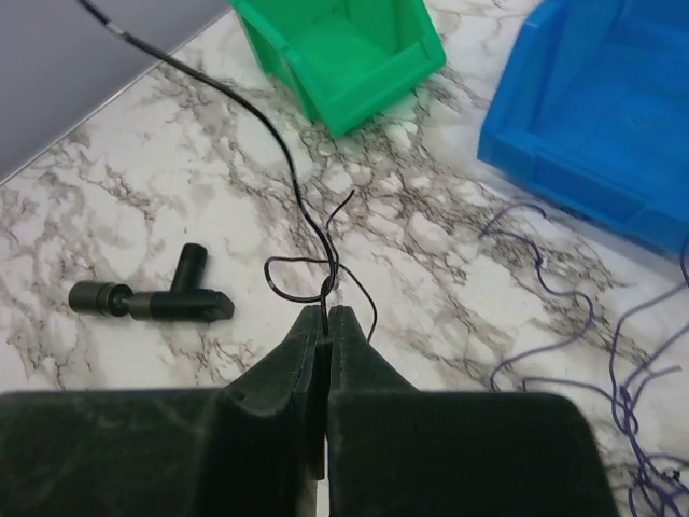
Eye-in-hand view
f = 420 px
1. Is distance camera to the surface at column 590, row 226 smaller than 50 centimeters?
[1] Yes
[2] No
1
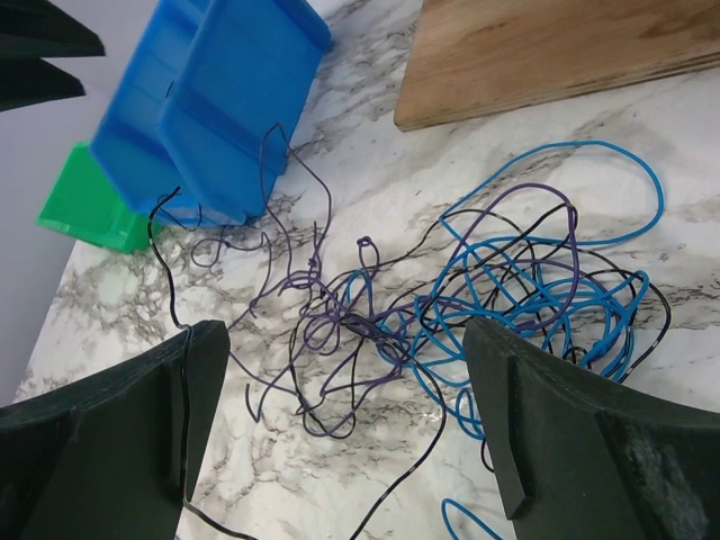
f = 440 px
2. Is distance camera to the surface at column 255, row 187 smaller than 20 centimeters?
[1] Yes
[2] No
2
